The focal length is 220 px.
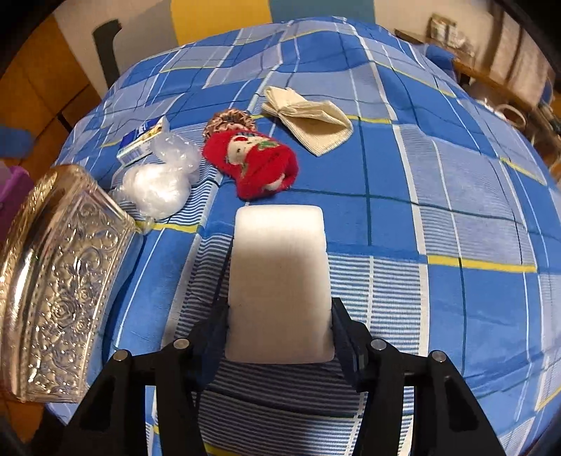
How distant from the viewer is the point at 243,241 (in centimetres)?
12.7

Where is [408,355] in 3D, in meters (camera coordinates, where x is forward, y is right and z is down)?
(0.068, 0.053, 0.045)

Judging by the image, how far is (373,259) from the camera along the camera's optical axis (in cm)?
13.5

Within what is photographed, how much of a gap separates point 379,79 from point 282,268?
1.005 feet

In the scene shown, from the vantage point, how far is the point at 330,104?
14.6 cm

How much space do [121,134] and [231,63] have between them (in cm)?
32.5

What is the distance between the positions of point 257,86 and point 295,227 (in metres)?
0.26

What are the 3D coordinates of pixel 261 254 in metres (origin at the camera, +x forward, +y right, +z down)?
(0.123, -0.010, 0.005)

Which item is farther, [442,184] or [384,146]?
[384,146]

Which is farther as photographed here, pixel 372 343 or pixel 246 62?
pixel 246 62

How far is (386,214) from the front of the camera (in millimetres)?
147

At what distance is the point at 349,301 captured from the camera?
125mm

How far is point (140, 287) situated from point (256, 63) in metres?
0.47

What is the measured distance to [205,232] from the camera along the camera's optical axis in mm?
157

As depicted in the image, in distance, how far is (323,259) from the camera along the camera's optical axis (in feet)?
0.40

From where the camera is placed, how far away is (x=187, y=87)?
0.36m

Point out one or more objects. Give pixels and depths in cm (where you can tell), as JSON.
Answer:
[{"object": "small blue-and-white carton", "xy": [142, 140], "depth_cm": 20.5}, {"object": "white sponge block", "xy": [281, 281], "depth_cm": 11.5}, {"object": "brown scrunchie", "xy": [230, 119]}, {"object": "embossed silver tissue box", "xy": [60, 281]}, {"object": "folded cream cloth", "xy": [310, 118]}, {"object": "crinkled clear plastic bag", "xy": [160, 175]}]

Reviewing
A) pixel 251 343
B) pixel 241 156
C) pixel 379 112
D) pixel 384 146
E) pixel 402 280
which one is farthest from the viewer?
pixel 379 112
